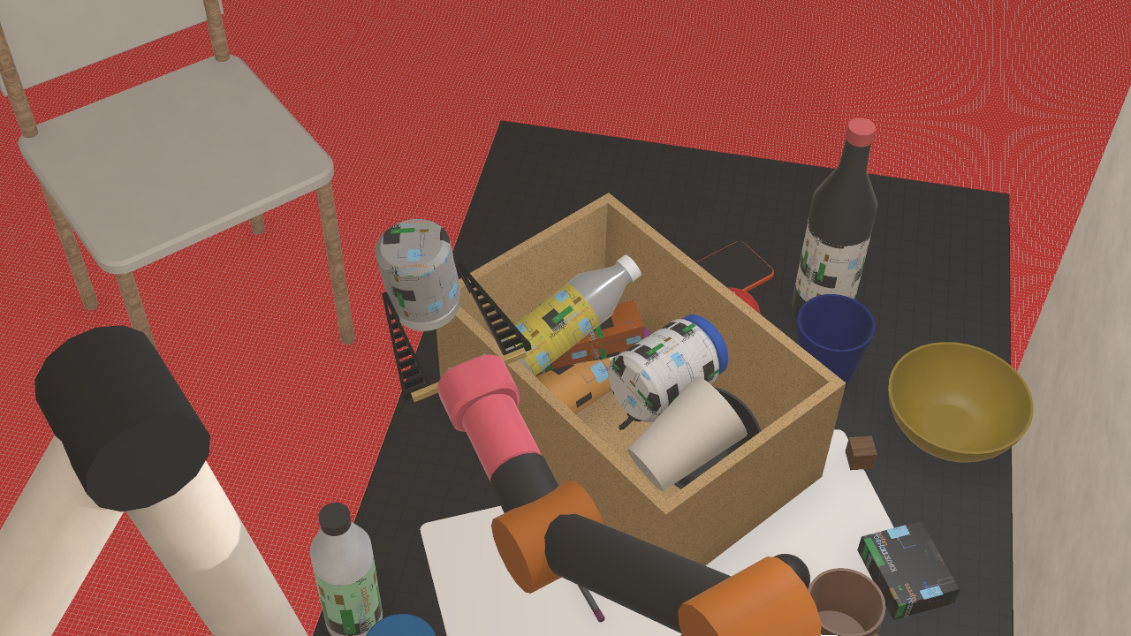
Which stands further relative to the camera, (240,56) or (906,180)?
(240,56)

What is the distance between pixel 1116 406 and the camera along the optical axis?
5.266ft

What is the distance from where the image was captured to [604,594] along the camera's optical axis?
109.5 centimetres

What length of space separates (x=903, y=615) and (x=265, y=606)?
2.458ft

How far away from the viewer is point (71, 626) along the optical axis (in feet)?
7.78

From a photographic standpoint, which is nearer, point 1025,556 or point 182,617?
point 1025,556

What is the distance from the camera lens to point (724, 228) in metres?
1.88

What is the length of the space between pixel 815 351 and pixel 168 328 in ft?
5.31

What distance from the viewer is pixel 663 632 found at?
147.3cm

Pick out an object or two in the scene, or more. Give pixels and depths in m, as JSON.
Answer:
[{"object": "box", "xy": [908, 570], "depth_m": 1.494}, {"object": "cup", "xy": [686, 435], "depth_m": 1.442}]

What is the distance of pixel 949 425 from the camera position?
1.66 metres

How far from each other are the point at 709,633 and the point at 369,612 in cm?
56.2

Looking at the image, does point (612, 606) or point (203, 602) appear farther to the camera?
point (612, 606)

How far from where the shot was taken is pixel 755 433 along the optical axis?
5.159 feet

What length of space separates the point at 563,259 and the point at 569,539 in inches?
23.51

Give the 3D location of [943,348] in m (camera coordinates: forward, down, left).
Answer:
(1.670, 0.036, -0.450)

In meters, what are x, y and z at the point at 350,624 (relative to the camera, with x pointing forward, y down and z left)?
(1.433, 0.314, 0.220)

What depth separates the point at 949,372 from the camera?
66.26 inches
